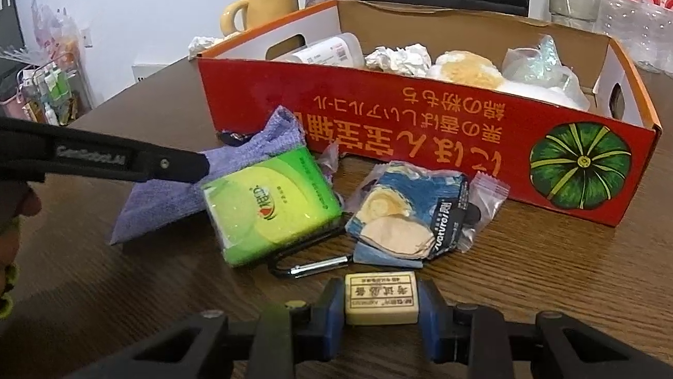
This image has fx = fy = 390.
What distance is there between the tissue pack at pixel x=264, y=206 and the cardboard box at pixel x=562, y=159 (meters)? 0.164 m
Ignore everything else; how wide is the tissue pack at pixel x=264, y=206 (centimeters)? 6.4 cm
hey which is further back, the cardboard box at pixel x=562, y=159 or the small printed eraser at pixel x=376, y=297 the cardboard box
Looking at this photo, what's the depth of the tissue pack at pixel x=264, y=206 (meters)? 0.193 m
